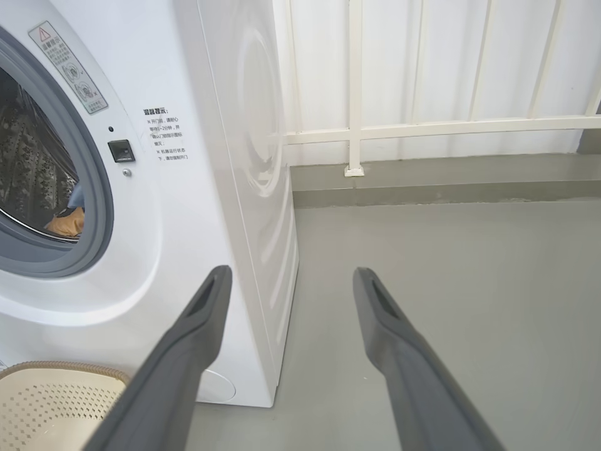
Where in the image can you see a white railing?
[446,125]

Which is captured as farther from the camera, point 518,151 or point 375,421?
point 518,151

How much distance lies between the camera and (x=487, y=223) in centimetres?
82.7

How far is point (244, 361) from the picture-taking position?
39.6cm

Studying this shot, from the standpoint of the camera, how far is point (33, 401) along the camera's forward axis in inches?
18.69

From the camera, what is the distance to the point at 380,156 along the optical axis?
1.084 meters

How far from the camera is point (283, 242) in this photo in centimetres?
58.0

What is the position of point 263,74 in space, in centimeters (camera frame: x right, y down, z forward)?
(-5.0, -20.6, 41.5)

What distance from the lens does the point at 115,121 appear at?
0.271 meters

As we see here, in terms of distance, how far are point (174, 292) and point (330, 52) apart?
79.3cm

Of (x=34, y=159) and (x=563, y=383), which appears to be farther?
(x=34, y=159)

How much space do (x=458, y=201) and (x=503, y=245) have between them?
20.8cm

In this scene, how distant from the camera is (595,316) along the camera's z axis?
1.840ft

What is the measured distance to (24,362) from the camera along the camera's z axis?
18.00 inches

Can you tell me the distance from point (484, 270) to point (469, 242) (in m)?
0.102

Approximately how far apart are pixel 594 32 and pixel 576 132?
0.982 feet

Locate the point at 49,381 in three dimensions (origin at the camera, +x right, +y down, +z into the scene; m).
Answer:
(-0.415, 0.259, 0.468)
